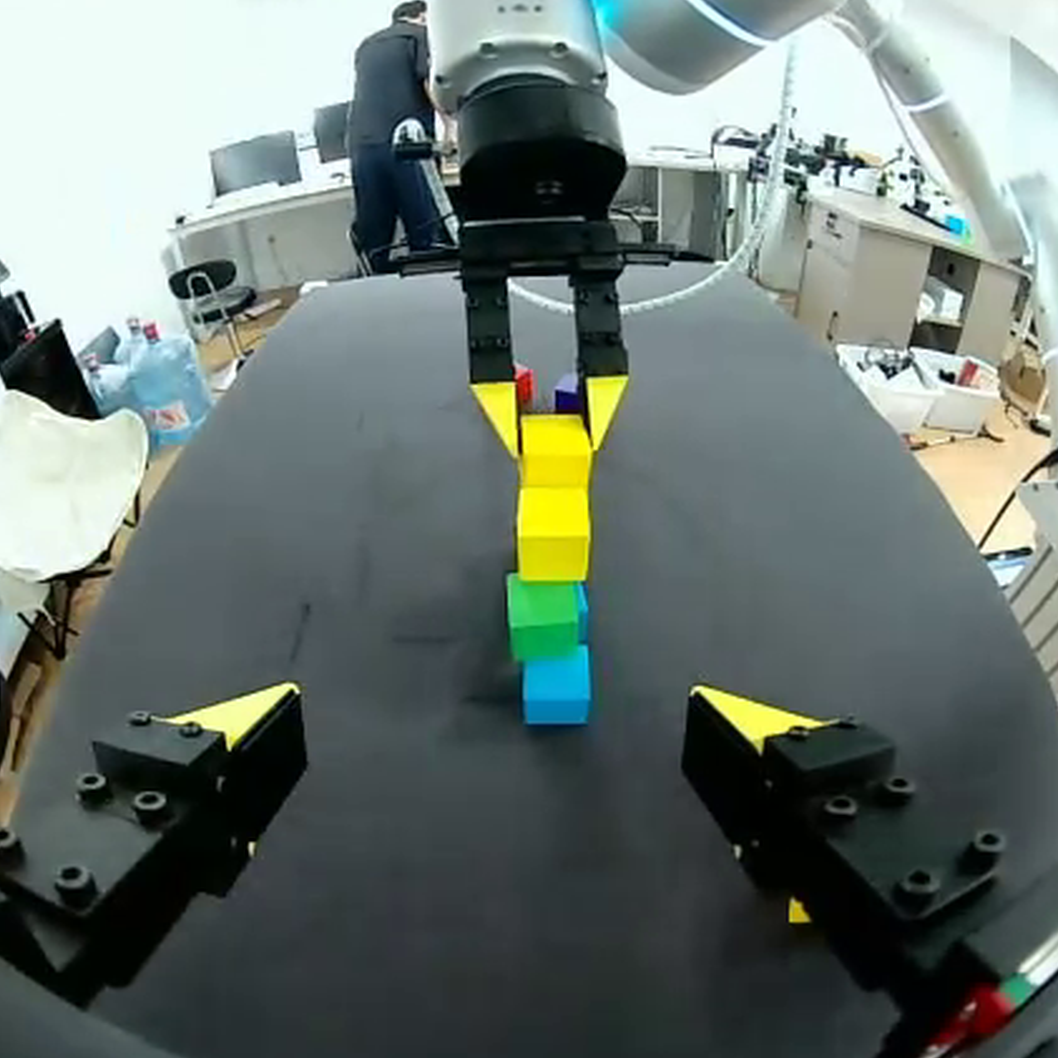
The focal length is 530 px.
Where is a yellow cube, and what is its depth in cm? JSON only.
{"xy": [554, 513], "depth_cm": 23.2}
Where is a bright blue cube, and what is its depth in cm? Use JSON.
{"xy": [554, 679], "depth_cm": 23.3}
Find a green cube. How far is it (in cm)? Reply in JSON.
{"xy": [544, 609], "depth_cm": 23.0}
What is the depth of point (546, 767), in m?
0.23
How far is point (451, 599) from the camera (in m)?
0.31
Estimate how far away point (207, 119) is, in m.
2.28
